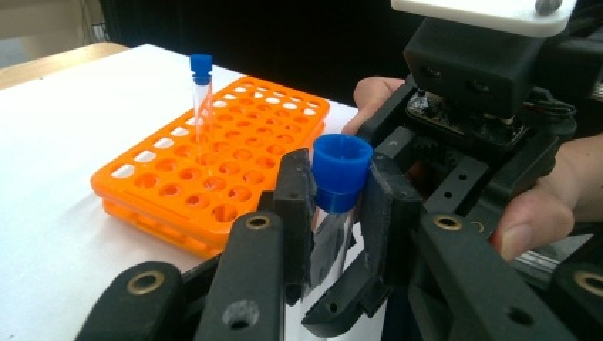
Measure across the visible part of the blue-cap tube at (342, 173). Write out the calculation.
True span ≈ 1.6 cm
Endpoints: (313, 171), (365, 175)
Span in pixels = sqrt((365 - 313)^2 + (175 - 171)^2) = 52 px
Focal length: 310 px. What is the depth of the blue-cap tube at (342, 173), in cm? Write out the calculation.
Depth = focal length * true span / span in pixels = 310 * 1.6 / 52 = 9.5 cm
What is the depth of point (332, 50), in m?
1.047
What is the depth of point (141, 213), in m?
0.221
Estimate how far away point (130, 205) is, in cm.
22.0
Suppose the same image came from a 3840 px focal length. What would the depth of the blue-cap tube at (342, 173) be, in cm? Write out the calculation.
Depth = focal length * true span / span in pixels = 3840 * 1.6 / 52 = 118.2 cm
